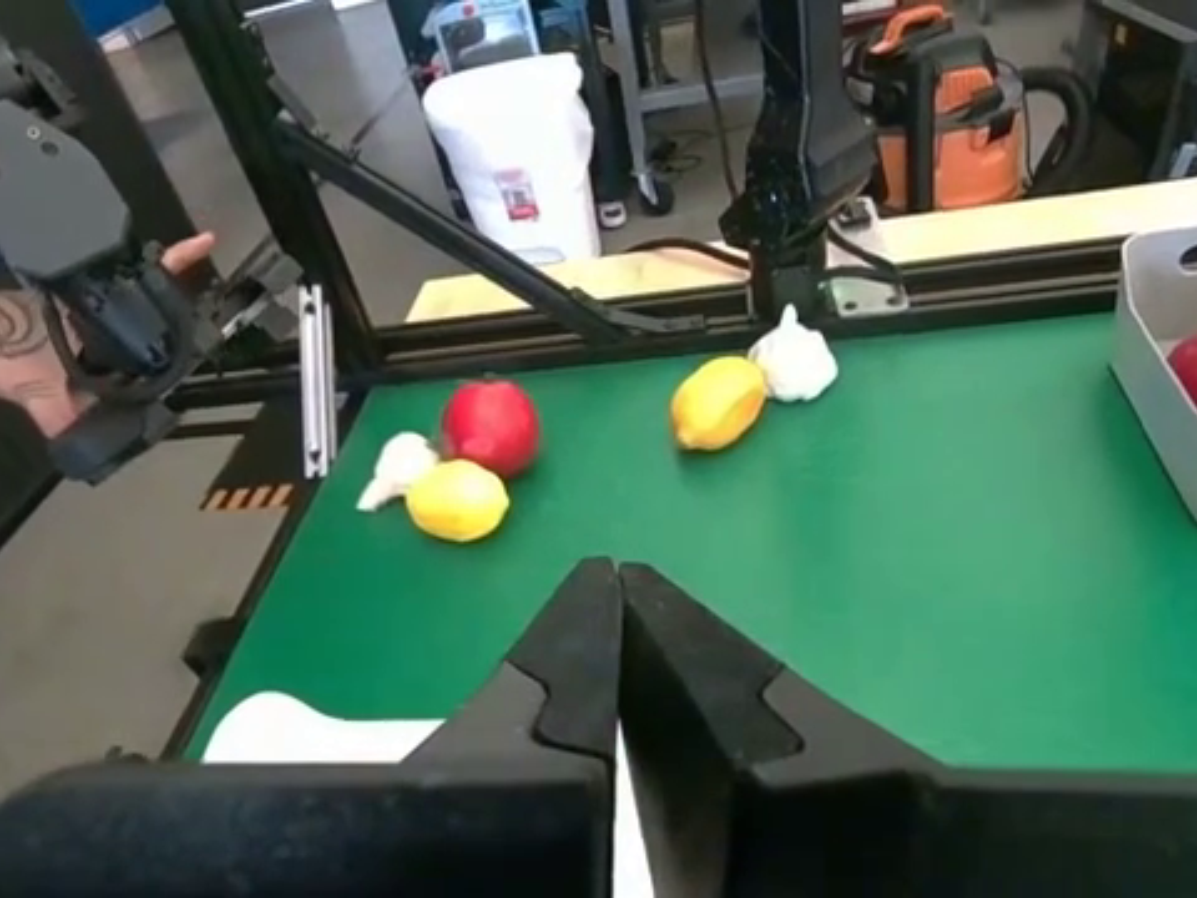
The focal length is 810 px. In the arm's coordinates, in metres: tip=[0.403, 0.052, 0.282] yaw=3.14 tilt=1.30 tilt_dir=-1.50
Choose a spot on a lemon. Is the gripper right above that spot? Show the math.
Lemon: at (719, 400)
Going straight down, the gripper lands: below the image
Offset right in the image ~ 0.042 m
Offset up in the image ~ 0.363 m
Image right, in the arm's axes = (cos(yaw), sin(yaw)) = (cos(3.14), sin(3.14)) = (-1.000, 0.002)
Image up, in the arm's axes = (-sin(yaw), cos(yaw)) = (-0.002, -1.000)
Move = offset right * image right + offset up * image up = 0.042 * (-1.000, 0.002) + 0.363 * (-0.002, -1.000) = (-0.043, -0.363) m
New position = tip + move = (0.403, 0.052) + (-0.043, -0.363) = (0.360, -0.311) m
Distance to move = sqrt((-0.043)**2 + (-0.363)**2) = 0.366 m
Lined up (within 0.02 m)? 0.366 >= 0.02, so no
